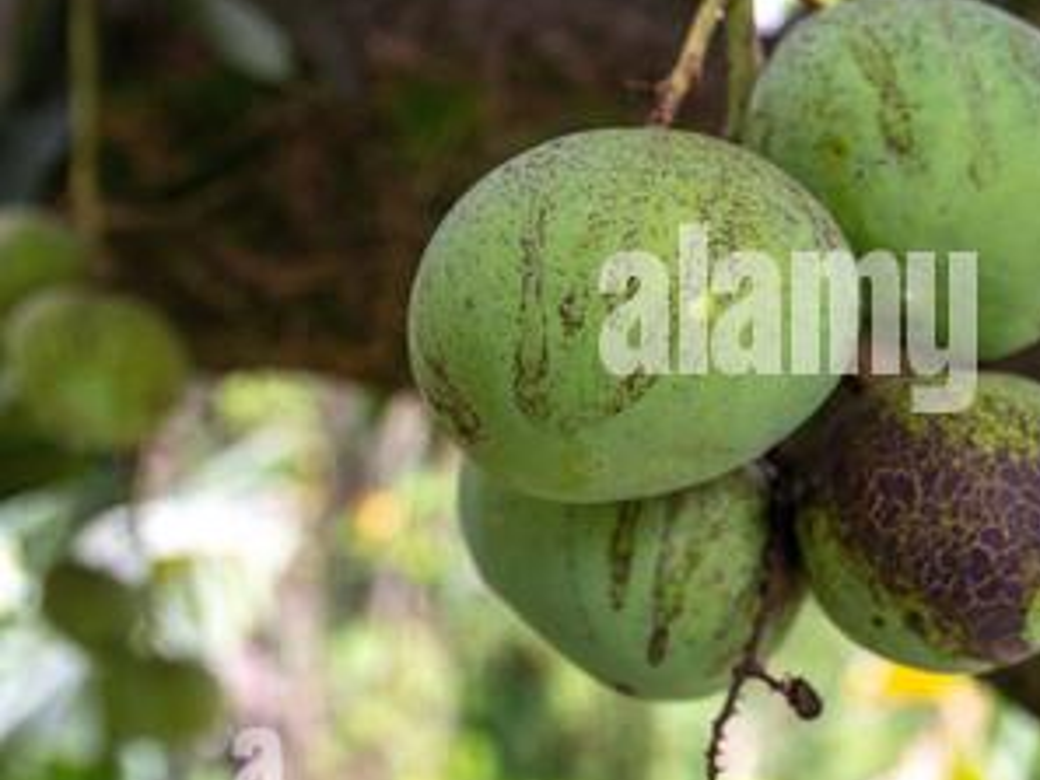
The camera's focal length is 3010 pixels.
| est. distance the mango with brown blotches at <964, 526> to the hanging twig at <82, 29> | 55 cm. |
| the green mango at <558, 316> width (real) | 9 cm. |
| farther one between the hanging twig at <82, 29> and the mango with brown blotches at <964, 526> | The hanging twig. |
